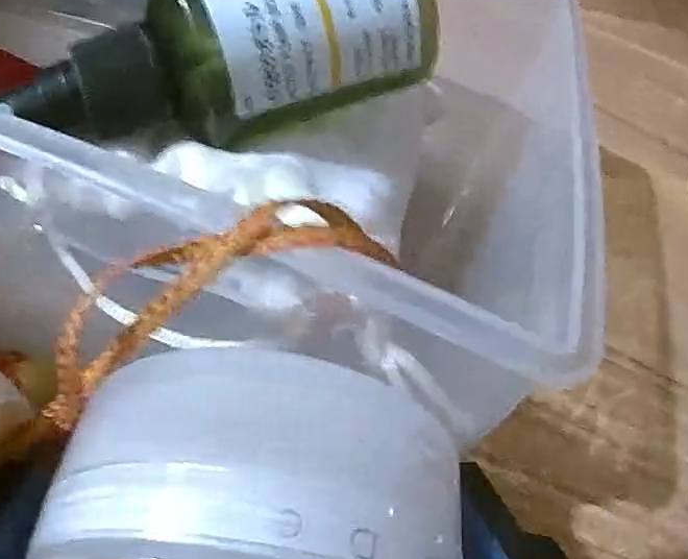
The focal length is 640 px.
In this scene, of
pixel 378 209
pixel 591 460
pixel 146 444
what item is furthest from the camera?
pixel 591 460

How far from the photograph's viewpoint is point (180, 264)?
86 mm

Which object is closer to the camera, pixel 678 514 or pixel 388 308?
pixel 388 308

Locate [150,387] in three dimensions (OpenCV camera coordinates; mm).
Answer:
(-26, 15, 84)

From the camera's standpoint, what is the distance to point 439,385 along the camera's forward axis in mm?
89

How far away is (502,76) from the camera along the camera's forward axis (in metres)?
0.21

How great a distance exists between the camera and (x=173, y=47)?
0.12m

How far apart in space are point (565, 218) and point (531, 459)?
0.08m

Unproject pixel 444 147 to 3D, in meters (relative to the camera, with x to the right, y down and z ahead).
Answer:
(0.038, -0.048, 0.232)

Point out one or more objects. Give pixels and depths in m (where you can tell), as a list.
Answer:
- clear container [551, 201]
- white jar [250, 537]: 0.069 m

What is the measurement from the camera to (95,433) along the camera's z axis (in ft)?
0.27

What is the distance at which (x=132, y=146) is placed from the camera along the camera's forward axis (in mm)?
126

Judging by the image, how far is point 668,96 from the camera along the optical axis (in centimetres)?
27.9

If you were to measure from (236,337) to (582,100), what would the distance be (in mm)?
89

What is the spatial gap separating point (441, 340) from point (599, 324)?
0.076 feet

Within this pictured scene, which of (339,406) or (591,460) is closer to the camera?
(339,406)

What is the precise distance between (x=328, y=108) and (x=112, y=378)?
0.232 feet

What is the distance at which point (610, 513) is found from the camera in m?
0.15
